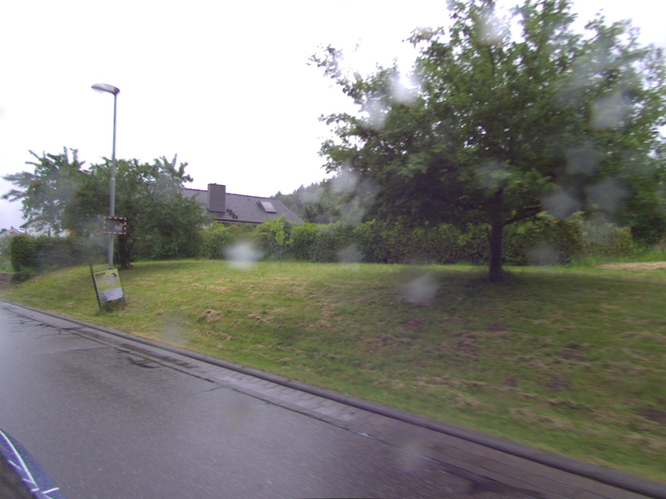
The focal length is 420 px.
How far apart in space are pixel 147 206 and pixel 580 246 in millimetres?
15640

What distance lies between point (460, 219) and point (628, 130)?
9.47 ft

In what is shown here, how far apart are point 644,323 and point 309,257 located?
51.6 ft

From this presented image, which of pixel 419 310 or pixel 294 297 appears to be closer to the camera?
pixel 419 310

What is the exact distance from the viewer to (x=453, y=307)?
22.7 feet

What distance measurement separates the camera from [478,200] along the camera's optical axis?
7.78m

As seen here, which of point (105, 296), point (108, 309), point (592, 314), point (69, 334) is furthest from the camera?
point (105, 296)

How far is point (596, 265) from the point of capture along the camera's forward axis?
11.3m

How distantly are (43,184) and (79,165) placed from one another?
72.0 inches

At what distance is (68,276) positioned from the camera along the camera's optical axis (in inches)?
872

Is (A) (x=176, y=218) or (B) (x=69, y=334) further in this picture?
(A) (x=176, y=218)

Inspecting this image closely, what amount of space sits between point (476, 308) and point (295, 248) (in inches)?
572

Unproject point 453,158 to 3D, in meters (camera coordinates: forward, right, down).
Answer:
(6.27, 1.84, -1.35)

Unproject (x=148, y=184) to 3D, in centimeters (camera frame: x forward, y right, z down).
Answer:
(1833, -801, -278)

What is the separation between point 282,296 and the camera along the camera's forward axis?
956cm

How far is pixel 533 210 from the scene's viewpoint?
23.8ft

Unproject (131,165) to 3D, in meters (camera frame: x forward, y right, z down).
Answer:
(18.69, -8.93, -3.63)

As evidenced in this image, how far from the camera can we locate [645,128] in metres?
6.13

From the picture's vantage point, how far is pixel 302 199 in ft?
177

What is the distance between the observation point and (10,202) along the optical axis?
1713 cm

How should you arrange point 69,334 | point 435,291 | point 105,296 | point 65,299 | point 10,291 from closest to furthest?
1. point 435,291
2. point 69,334
3. point 105,296
4. point 65,299
5. point 10,291

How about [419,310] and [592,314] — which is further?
[419,310]

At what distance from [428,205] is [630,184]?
362 centimetres
